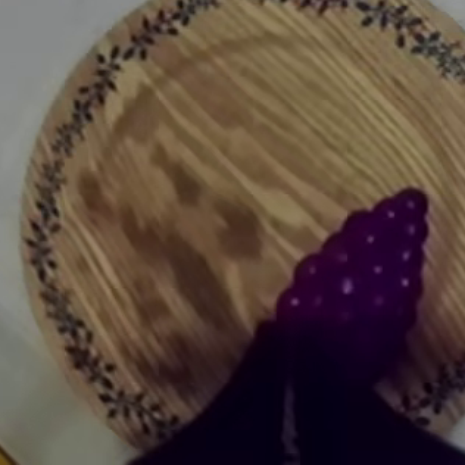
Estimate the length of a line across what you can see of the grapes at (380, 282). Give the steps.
Real size ≈ 6.5 cm
Endpoints: (320, 248), (417, 303)
Size in pixels = √((417 - 320)² + (303 - 248)²) = 112 px
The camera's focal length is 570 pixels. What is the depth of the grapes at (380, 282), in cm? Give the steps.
Distance from the camera = focal length · real size / size in pixels = 570 · 6.5 / 112 = 33.1 cm
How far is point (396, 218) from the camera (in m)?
0.323
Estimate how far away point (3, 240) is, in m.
0.377
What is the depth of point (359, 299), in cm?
31.8
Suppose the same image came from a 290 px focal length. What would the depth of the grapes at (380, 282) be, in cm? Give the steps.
Distance from the camera = focal length · real size / size in pixels = 290 · 6.5 / 112 = 16.8 cm
